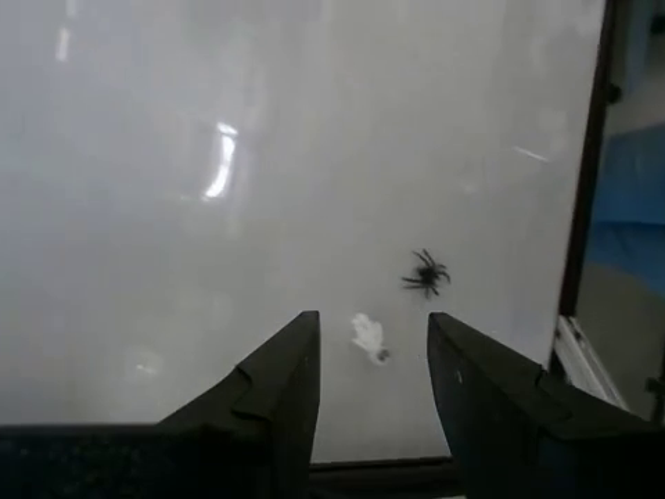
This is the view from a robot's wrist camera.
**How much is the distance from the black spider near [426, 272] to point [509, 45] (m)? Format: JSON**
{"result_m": 0.172}

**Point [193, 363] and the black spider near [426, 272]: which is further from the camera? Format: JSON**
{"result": "black spider near [426, 272]"}

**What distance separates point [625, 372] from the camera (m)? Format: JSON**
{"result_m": 1.475}

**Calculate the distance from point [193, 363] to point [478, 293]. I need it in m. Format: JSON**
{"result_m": 0.198}

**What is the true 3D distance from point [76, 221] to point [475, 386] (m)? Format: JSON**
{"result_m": 0.207}

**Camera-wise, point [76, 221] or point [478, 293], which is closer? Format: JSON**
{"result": "point [76, 221]"}

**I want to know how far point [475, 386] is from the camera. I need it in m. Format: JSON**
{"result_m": 0.078}

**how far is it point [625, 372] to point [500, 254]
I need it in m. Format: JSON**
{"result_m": 1.490}

